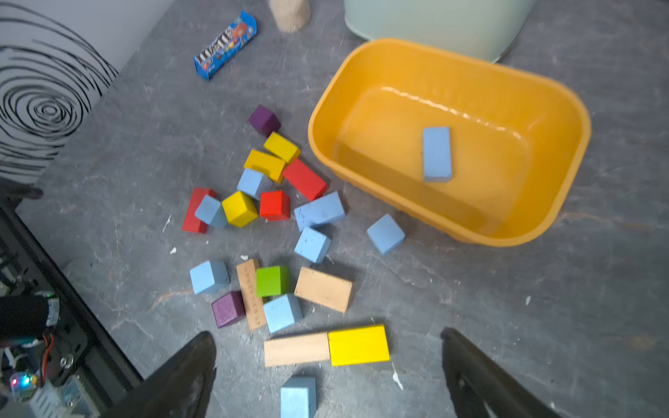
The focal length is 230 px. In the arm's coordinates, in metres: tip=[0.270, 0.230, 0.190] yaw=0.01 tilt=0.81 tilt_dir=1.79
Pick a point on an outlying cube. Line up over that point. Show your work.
Outlying cube: at (297, 395)
Spot straight below the gripper: (362, 309)
Gap right in the picture ≈ -0.064 m
Gap up in the picture ≈ -0.074 m
Picture right, in the arm's axes = (cos(yaw), sin(yaw)) = (cos(0.01), sin(0.01)) = (1.000, 0.010)
Picture up, in the arm's axes = (-sin(yaw), cos(yaw)) = (-0.010, 1.000)
Move = gap right × picture right + gap up × picture up = -0.064 × (1.000, 0.010) + (-0.074) × (-0.010, 1.000) = (-0.063, -0.075) m
Target = tip + move = (0.270, 0.230) + (-0.063, -0.075) = (0.207, 0.155) m
Length of the move = √((-0.063)² + (-0.075)²) = 0.098 m
Lined up before moving (within 0.02 m)? 0.098 ≥ 0.02, so no
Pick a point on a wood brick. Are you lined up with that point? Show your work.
Wood brick: at (295, 348)
Spot straight below the gripper: (362, 309)
Gap right in the picture ≈ -0.072 m
Gap up in the picture ≈ -0.038 m
Picture right, in the arm's axes = (cos(yaw), sin(yaw)) = (cos(0.01), sin(0.01)) = (1.000, 0.010)
Picture up, in the arm's axes = (-sin(yaw), cos(yaw)) = (-0.010, 1.000)
Move = gap right × picture right + gap up × picture up = -0.072 × (1.000, 0.010) + (-0.038) × (-0.010, 1.000) = (-0.072, -0.039) m
Target = tip + move = (0.270, 0.230) + (-0.072, -0.039) = (0.198, 0.191) m
Length of the move = √((-0.072)² + (-0.039)²) = 0.082 m
Lined up (within 0.02 m)? 0.082 ≥ 0.02, so no
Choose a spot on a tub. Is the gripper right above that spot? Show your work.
Tub: at (380, 108)
Spot straight below the gripper: (362, 309)
Gap right in the picture ≈ 0.033 m
Gap up in the picture ≈ 0.241 m
Picture right, in the arm's axes = (cos(yaw), sin(yaw)) = (cos(0.01), sin(0.01)) = (1.000, 0.010)
Picture up, in the arm's axes = (-sin(yaw), cos(yaw)) = (-0.010, 1.000)
Move = gap right × picture right + gap up × picture up = 0.033 × (1.000, 0.010) + 0.241 × (-0.010, 1.000) = (0.031, 0.241) m
Target = tip + move = (0.270, 0.230) + (0.031, 0.241) = (0.301, 0.471) m
Length of the move = √(0.031² + 0.241²) = 0.243 m
Lined up (within 0.02 m)? 0.243 ≥ 0.02, so no
